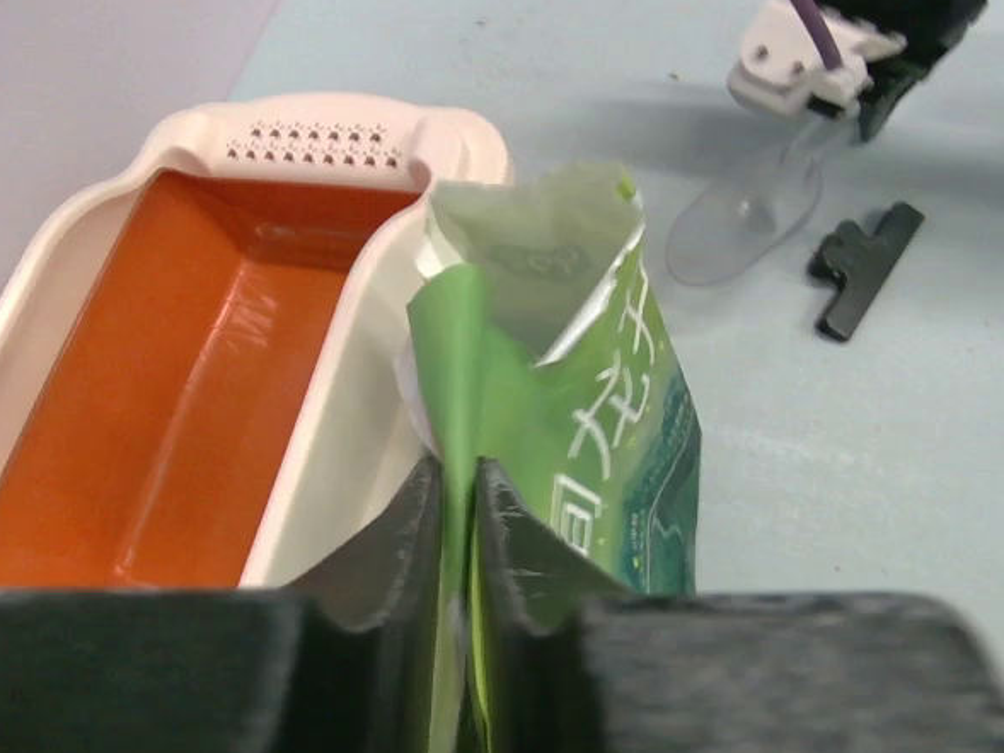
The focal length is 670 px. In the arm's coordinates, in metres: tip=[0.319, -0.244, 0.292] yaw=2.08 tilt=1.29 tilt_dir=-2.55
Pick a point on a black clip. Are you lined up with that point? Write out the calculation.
Black clip: pixel (854, 261)
Spot straight below the gripper: (455, 465)
Gap right in the picture ≈ 0.176 m
Gap up in the picture ≈ 0.188 m
Picture right, in the arm's axes = (cos(yaw), sin(yaw)) = (cos(2.08), sin(2.08)) = (-0.487, 0.873)
Picture up, in the arm's axes = (-sin(yaw), cos(yaw)) = (-0.873, -0.487)
Move = gap right × picture right + gap up × picture up = 0.176 × (-0.487, 0.873) + 0.188 × (-0.873, -0.487) = (-0.250, 0.062) m
Target = tip + move = (0.319, -0.244) + (-0.250, 0.062) = (0.069, -0.182) m
Length of the move = √((-0.250)² + 0.062²) = 0.258 m
Lined up (within 0.02 m)? 0.258 ≥ 0.02, so no
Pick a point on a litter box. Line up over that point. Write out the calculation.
Litter box: pixel (173, 414)
Spot straight below the gripper: (455, 465)
Gap right in the picture ≈ -0.318 m
Gap up in the picture ≈ 0.143 m
Picture right, in the arm's axes = (cos(yaw), sin(yaw)) = (cos(2.08), sin(2.08)) = (-0.487, 0.873)
Picture up, in the arm's axes = (-sin(yaw), cos(yaw)) = (-0.873, -0.487)
Move = gap right × picture right + gap up × picture up = -0.318 × (-0.487, 0.873) + 0.143 × (-0.873, -0.487) = (0.030, -0.347) m
Target = tip + move = (0.319, -0.244) + (0.030, -0.347) = (0.349, -0.591) m
Length of the move = √(0.030² + (-0.347)²) = 0.348 m
Lined up already (within 0.02 m)? 0.348 ≥ 0.02, so no
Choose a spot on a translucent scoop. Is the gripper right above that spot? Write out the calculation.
Translucent scoop: pixel (762, 201)
Spot straight below the gripper: (455, 465)
Gap right in the picture ≈ 0.134 m
Gap up in the picture ≈ 0.252 m
Picture right, in the arm's axes = (cos(yaw), sin(yaw)) = (cos(2.08), sin(2.08)) = (-0.487, 0.873)
Picture up, in the arm's axes = (-sin(yaw), cos(yaw)) = (-0.873, -0.487)
Move = gap right × picture right + gap up × picture up = 0.134 × (-0.487, 0.873) + 0.252 × (-0.873, -0.487) = (-0.285, -0.006) m
Target = tip + move = (0.319, -0.244) + (-0.285, -0.006) = (0.034, -0.250) m
Length of the move = √((-0.285)² + (-0.006)²) = 0.285 m
Lined up (within 0.02 m)? 0.285 ≥ 0.02, so no
